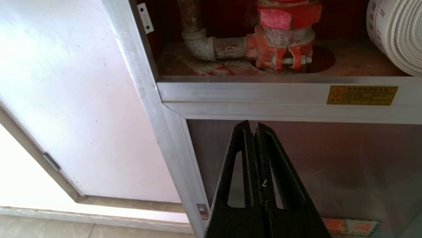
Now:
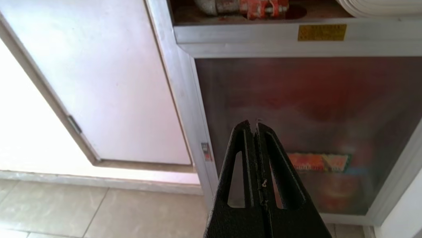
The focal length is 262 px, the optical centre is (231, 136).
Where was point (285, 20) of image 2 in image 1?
[308, 74]
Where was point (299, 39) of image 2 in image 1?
[328, 102]
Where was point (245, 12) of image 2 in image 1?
[253, 59]
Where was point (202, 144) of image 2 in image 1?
[198, 205]
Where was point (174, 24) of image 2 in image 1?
[157, 79]
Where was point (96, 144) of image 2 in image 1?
[78, 181]
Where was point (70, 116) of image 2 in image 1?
[46, 153]
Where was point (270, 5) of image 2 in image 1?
[289, 55]
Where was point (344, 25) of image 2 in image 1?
[395, 88]
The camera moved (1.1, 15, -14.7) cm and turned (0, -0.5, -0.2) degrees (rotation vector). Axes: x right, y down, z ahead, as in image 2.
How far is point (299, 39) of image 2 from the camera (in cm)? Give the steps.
Same point in image 1: (328, 102)
Lens distortion: small
With the camera's turn undone = (328, 102) rotated by (0, 0.5, 0.2) degrees = (331, 102)
Parallax in y = 102 - 39 = 63 px
Pixels from centre = 102 - 136 = -34 px
Depth = (focal length · move down - pixels from centre · move ahead) / parallax = (262 · 15 - (-34) · (-14.7)) / 63 = (3930 - 499.8) / 63 = 3430.2 / 63 = 54.4 cm
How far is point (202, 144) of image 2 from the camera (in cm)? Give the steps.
Same point in image 1: (198, 205)
Lens distortion: small
With the camera's turn undone = (198, 205) rotated by (0, 0.5, 0.2) degrees = (200, 205)
Parallax in y = 205 - 144 = 61 px
Pixels from centre = 205 - 136 = 69 px
Depth = (focal length · move down - pixels from centre · move ahead) / parallax = (262 · 15 - 69 · (-14.7)) / 61 = (3930 - (-1014.3)) / 61 = 4944.3 / 61 = 81.1 cm
